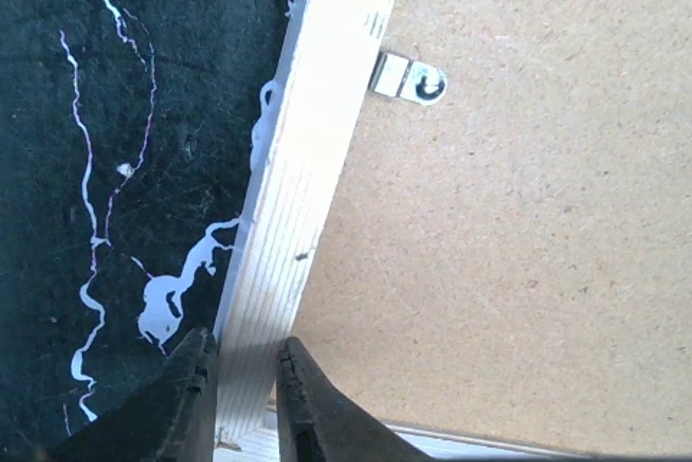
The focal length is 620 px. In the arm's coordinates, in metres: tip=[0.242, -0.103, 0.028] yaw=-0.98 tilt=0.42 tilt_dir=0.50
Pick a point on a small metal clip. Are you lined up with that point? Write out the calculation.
Small metal clip: at (404, 78)
Where the gripper would land: (246, 341)
Offset right in the picture ≈ 0.034 m
Offset up in the picture ≈ 0.061 m
Picture right, in the arm's axes = (cos(yaw), sin(yaw)) = (cos(-0.98), sin(-0.98)) = (0.557, -0.830)
Picture up, in the arm's axes = (-sin(yaw), cos(yaw)) = (0.830, 0.557)
Move = offset right × picture right + offset up × picture up = 0.034 × (0.557, -0.830) + 0.061 × (0.830, 0.557) = (0.070, 0.006) m
New position = tip + move = (0.242, -0.103) + (0.070, 0.006) = (0.312, -0.097) m
Length of the move = √(0.070² + 0.006²) = 0.070 m
Lined up (within 0.02 m)? 0.070 ≥ 0.02, so no
